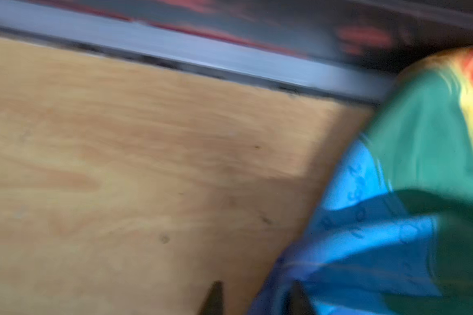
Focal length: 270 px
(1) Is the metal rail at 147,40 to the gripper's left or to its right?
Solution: left
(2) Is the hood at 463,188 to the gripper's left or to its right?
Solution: right
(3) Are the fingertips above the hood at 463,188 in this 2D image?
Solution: no
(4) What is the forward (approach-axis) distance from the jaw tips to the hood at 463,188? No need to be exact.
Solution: roughly 5cm
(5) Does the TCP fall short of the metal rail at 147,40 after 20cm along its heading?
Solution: no
